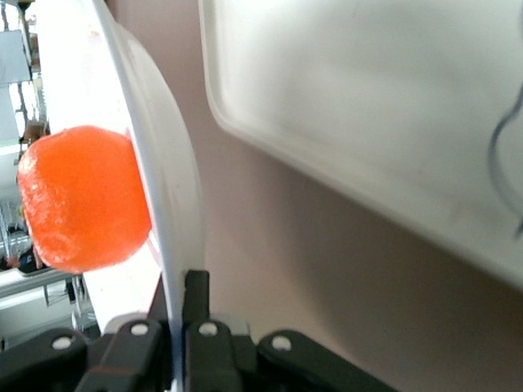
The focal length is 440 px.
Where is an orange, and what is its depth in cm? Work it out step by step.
Position in the image: (85, 208)
Endpoints: (66, 130), (100, 267)
Apparent size = √((100 - 66)² + (267 - 130)²) = 141 px
Real size ≈ 6.2 cm
Distance from the camera = focal length × real size / apparent size = 440 × 6.2 / 141 = 19.3 cm
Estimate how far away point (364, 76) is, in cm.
21.2
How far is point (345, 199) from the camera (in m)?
0.248
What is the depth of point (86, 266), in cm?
18.9
